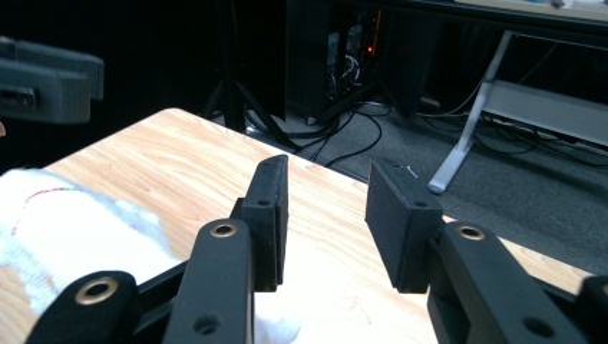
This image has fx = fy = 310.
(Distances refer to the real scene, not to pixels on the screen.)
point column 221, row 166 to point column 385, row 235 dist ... 406 millimetres
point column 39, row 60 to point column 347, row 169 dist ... 1335 millimetres
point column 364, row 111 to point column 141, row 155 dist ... 1576 millimetres
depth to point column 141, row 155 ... 489 millimetres
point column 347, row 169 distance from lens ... 1453 millimetres
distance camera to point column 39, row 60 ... 165 millimetres
